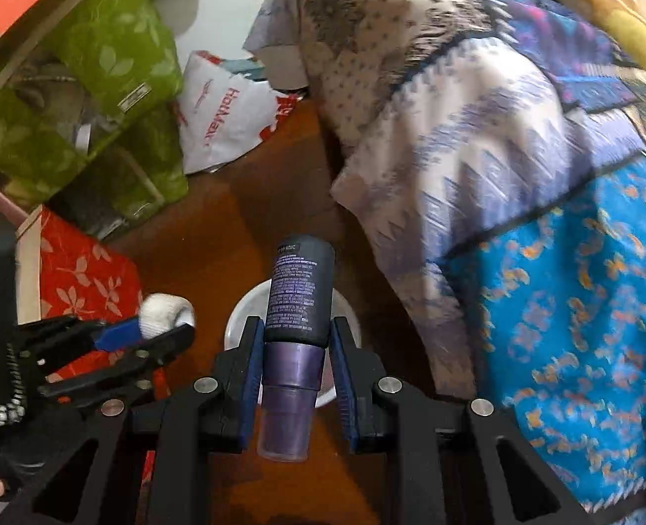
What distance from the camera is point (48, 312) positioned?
1.079 feet

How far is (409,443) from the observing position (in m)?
0.059

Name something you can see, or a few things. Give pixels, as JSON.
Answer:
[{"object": "white bin", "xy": [238, 321]}]

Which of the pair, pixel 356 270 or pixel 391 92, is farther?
pixel 356 270

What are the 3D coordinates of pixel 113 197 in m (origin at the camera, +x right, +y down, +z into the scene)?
(-0.511, -0.159, 0.614)

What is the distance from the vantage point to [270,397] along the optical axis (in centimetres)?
10.3

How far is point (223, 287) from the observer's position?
639 mm

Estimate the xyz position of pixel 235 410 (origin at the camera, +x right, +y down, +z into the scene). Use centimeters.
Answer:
(-2.2, 3.9, 7.0)

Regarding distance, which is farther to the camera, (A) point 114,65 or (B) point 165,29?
(B) point 165,29

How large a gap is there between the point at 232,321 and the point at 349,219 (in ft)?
1.159

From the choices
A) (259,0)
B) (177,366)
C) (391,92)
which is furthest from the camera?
(259,0)

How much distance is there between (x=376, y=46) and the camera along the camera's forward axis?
196 mm

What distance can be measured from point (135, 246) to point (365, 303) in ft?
1.996

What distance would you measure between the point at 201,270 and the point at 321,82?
1.646 feet

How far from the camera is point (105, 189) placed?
585 millimetres

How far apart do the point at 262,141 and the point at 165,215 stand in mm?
326

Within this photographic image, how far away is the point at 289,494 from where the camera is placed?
0.473 meters

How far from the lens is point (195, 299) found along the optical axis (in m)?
0.638
